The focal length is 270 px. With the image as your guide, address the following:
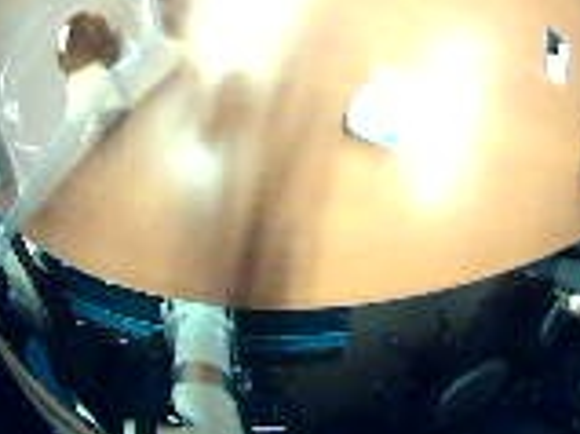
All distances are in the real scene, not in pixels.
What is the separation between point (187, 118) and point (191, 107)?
0.016 metres

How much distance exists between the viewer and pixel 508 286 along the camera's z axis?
6.000 ft

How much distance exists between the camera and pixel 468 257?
0.593 m

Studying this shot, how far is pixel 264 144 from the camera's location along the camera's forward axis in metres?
0.433

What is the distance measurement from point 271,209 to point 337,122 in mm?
177

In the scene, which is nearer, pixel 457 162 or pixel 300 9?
pixel 300 9

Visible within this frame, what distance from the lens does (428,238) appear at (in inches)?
21.63

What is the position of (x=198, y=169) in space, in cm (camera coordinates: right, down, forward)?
(-13.9, -6.1, 43.6)

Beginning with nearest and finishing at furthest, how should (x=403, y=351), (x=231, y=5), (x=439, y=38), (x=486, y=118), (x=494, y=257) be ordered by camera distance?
1. (x=231, y=5)
2. (x=439, y=38)
3. (x=486, y=118)
4. (x=494, y=257)
5. (x=403, y=351)

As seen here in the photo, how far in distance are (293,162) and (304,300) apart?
25.8 cm

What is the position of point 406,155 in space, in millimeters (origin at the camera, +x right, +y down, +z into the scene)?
(211, -109, 473)

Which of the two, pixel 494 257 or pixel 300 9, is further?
pixel 494 257

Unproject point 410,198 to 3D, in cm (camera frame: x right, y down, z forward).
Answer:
(22.6, -2.7, 50.6)

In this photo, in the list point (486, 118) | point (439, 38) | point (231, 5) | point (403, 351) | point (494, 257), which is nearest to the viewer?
point (231, 5)

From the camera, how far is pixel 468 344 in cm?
193.1

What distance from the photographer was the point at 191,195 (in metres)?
0.449

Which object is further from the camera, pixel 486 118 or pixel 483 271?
pixel 483 271

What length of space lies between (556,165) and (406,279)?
0.614 meters

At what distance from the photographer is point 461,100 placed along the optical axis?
44.5cm

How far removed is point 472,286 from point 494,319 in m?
0.575

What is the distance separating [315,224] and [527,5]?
0.773 m

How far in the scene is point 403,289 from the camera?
58.0 cm

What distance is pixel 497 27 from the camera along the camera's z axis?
0.387m
